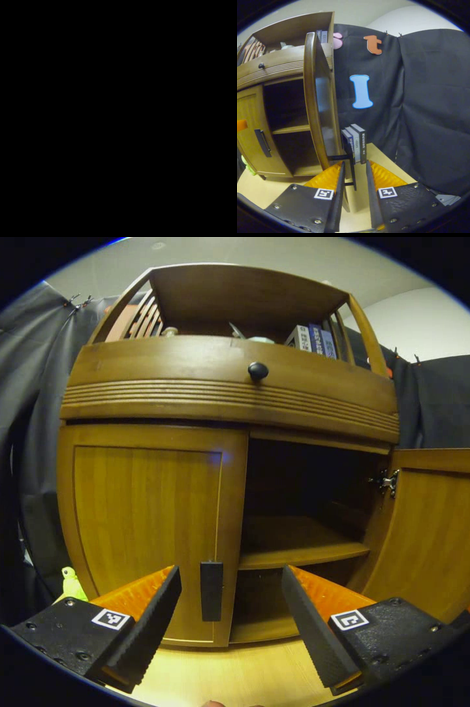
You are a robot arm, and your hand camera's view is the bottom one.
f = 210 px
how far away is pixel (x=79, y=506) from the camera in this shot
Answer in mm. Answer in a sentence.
The estimated depth of pixel (x=79, y=506) from the camera is 231 millimetres.
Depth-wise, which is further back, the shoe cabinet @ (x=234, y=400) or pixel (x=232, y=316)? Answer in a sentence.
Of the pair the shoe cabinet @ (x=234, y=400) and pixel (x=232, y=316), the one farther out is pixel (x=232, y=316).
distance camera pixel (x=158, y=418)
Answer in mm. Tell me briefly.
The photo places pixel (x=158, y=418) at a depth of 233 millimetres.
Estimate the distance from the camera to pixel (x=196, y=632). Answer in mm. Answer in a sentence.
From where the picture was taken, pixel (x=196, y=632) is about 296 millimetres away.
